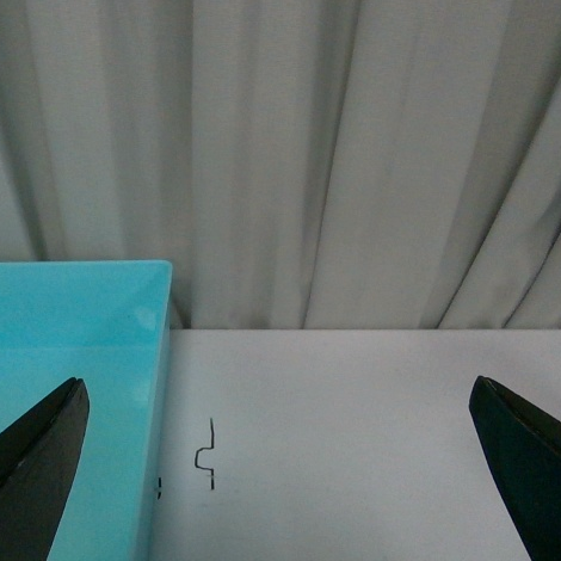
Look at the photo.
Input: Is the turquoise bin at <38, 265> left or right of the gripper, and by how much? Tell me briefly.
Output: I'd say 18.7 cm left.
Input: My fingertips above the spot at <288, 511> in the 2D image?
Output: Yes.
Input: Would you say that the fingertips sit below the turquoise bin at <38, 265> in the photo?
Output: Yes.
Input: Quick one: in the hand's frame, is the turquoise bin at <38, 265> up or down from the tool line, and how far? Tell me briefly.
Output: Move 14.2 cm down.
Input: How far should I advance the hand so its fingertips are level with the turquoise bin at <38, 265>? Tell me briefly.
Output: 31.8 cm in the pointing direction.
